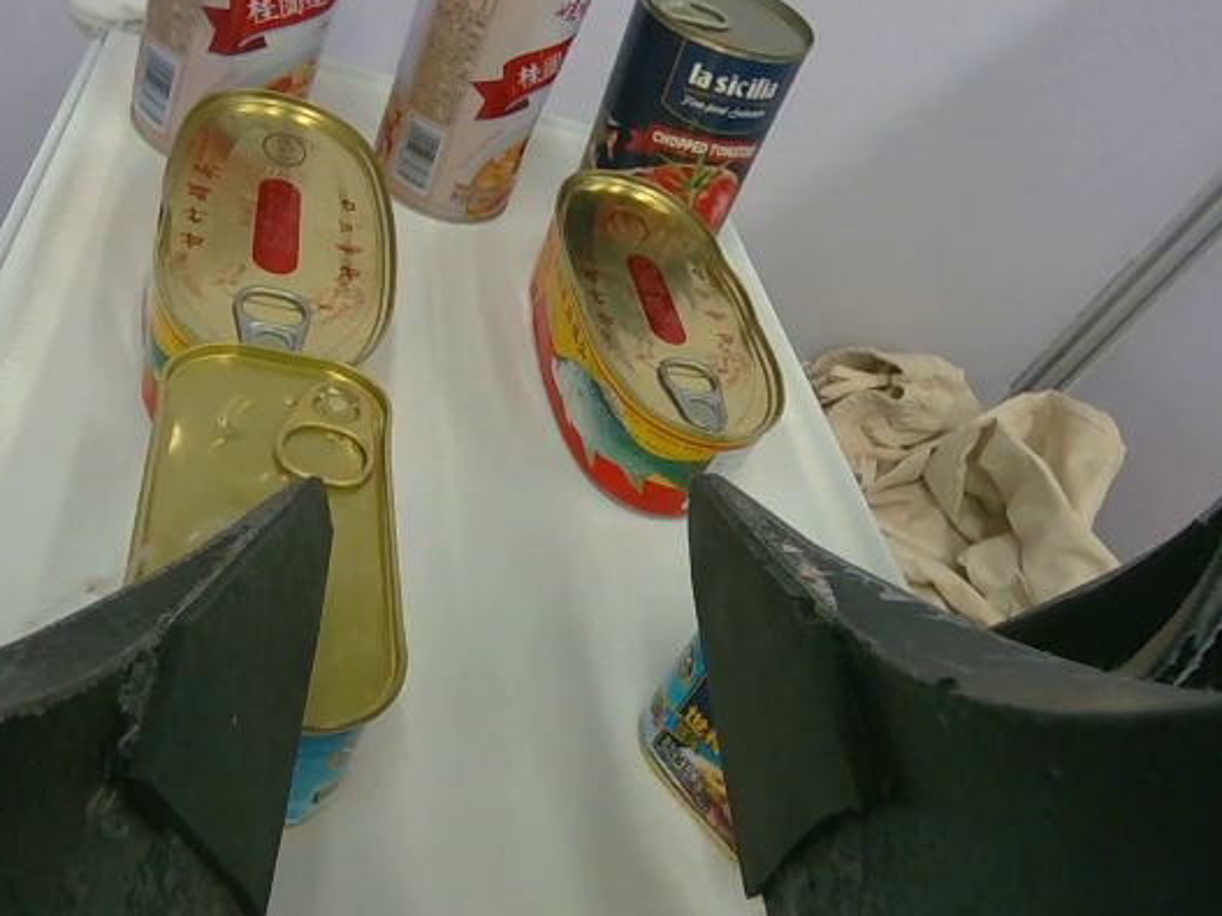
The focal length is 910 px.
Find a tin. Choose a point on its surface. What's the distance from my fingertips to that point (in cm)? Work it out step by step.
Where the fingertips would meet: pixel (505, 495), depth ≈ 14.9 cm
Tin: pixel (715, 49), depth ≈ 34.4 cm
Forward = object depth - fingertip depth = 34.4 - 14.9 = 19.5 cm
Right of the fingertips ≈ 7.7 cm
Down from the fingertips ≈ -14.5 cm
Distance = √(forward² + right² + down²) = √(19.5² + 7.7² + (-14.5)²) = 25.5 cm
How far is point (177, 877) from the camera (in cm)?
8.2
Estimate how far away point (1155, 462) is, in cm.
84.0
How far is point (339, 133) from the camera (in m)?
0.330
